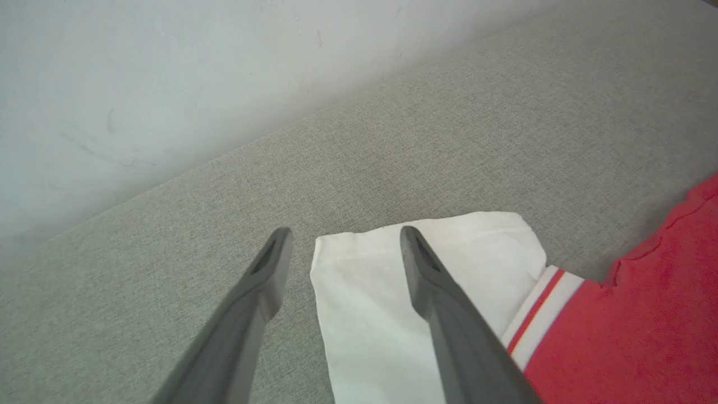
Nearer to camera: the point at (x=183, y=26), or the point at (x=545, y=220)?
The point at (x=545, y=220)
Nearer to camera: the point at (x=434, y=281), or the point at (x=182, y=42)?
The point at (x=434, y=281)
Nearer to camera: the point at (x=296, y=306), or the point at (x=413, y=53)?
The point at (x=296, y=306)
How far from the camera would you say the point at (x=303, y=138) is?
9.3 inches
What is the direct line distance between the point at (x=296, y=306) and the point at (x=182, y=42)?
10.4 inches
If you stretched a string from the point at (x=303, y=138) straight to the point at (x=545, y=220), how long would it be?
7.8 inches
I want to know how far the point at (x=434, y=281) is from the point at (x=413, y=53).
16.2 inches
